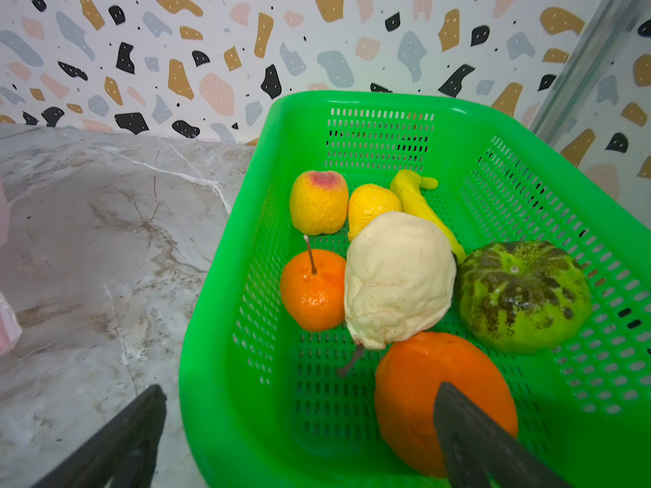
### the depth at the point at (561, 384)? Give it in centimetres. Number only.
20.7

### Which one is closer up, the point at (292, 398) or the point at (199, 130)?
point at (292, 398)

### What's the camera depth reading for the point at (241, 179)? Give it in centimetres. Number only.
37.0

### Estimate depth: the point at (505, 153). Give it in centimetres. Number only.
29.8

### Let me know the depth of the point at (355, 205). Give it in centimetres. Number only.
27.0

